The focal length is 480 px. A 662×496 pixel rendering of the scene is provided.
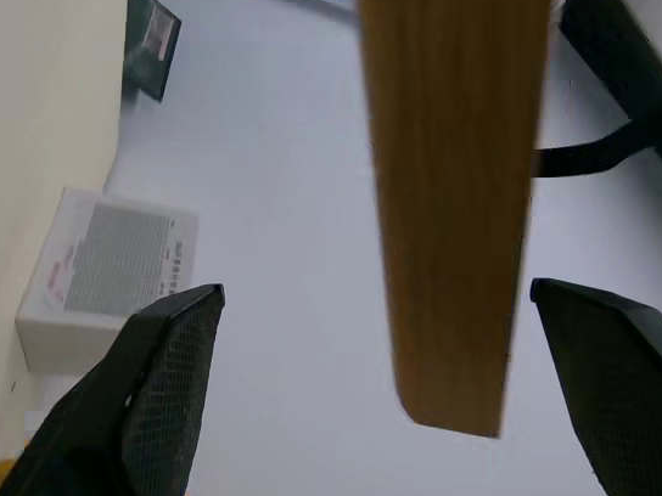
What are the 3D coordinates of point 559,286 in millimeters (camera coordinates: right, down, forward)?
(45, 8, 95)

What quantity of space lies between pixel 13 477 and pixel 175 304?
36mm

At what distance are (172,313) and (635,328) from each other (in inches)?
2.87

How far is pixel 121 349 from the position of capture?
70 mm

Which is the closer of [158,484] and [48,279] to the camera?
[158,484]

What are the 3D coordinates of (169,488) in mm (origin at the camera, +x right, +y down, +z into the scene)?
(-24, 36, 70)

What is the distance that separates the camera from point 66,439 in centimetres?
5.7

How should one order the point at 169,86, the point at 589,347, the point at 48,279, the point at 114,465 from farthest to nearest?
1. the point at 169,86
2. the point at 48,279
3. the point at 589,347
4. the point at 114,465

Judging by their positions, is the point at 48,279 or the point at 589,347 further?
the point at 48,279

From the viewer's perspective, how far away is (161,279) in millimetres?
393

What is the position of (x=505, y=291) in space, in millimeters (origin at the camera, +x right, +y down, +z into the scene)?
(34, 8, 93)

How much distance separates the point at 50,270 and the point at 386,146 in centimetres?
35.6

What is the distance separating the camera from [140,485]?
61 mm

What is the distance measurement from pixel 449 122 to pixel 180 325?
5.3cm

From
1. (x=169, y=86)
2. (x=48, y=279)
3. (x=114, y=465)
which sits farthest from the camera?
(x=169, y=86)

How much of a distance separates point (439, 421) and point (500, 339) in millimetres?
32

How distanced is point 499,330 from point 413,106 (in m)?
0.051

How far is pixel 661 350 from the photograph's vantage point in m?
0.068

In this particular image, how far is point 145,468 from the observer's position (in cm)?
6.3

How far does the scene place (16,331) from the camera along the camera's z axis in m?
0.343

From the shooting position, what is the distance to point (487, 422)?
0.116 metres

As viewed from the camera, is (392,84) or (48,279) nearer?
(392,84)

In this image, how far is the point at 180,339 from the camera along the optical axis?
76 mm
